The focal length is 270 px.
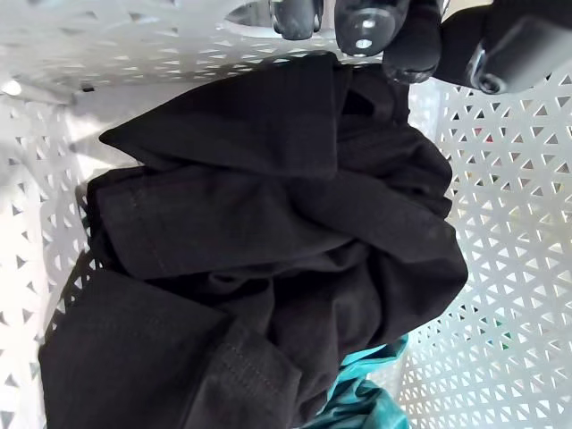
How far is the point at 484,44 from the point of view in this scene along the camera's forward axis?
0.130 ft

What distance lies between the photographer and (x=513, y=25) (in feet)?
0.114

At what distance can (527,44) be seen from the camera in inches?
1.34

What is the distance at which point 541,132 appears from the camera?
127 mm

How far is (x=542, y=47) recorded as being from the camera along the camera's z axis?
1.35 inches

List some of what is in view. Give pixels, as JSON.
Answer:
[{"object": "black garment", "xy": [268, 242]}]

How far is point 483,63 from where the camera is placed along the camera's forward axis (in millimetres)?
47

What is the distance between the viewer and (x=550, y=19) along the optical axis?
0.050 metres
